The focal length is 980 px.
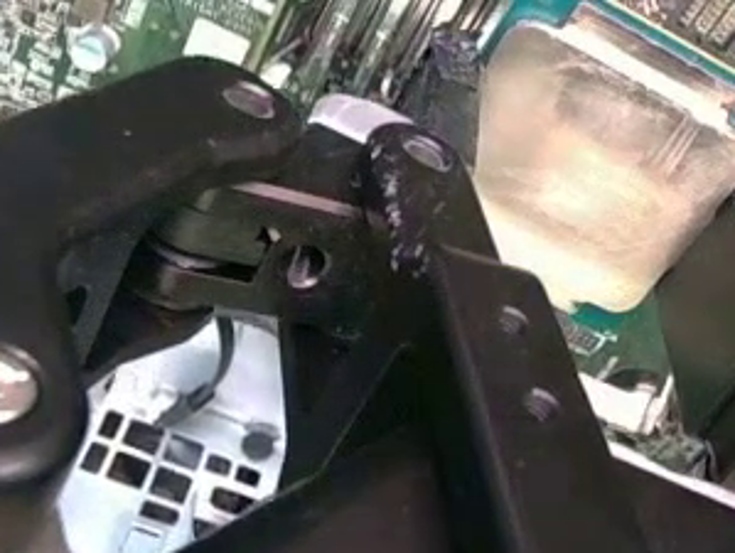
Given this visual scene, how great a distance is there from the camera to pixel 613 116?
13.6cm

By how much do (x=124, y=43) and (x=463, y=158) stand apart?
0.138m

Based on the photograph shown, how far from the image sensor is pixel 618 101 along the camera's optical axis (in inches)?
5.30

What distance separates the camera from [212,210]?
0.334 feet

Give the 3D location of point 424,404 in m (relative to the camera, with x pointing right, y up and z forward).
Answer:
(0.005, -0.011, 0.083)

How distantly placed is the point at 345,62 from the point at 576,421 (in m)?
0.158

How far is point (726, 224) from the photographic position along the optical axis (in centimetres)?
14.1

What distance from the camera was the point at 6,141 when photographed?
3.38 inches

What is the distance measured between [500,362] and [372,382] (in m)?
0.018

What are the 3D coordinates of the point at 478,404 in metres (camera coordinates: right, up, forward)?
(0.009, -0.010, 0.075)

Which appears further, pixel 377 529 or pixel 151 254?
pixel 151 254

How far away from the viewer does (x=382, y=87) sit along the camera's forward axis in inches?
8.90

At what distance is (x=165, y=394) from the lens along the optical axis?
0.323 m

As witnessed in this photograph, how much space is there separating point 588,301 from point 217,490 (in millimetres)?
192

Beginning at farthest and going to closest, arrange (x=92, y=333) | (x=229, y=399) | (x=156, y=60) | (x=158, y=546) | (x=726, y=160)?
(x=229, y=399) > (x=158, y=546) > (x=156, y=60) > (x=726, y=160) > (x=92, y=333)

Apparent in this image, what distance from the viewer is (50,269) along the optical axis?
76mm

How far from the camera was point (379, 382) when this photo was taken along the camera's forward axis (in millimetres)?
94

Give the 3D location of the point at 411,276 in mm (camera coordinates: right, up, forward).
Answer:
(4, 0, 93)

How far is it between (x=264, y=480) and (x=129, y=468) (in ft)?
0.139

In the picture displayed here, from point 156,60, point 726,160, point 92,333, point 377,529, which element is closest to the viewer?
point 377,529

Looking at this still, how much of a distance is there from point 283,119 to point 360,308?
2.2cm

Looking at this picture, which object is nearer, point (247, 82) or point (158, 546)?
point (247, 82)

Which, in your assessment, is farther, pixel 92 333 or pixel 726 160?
pixel 726 160
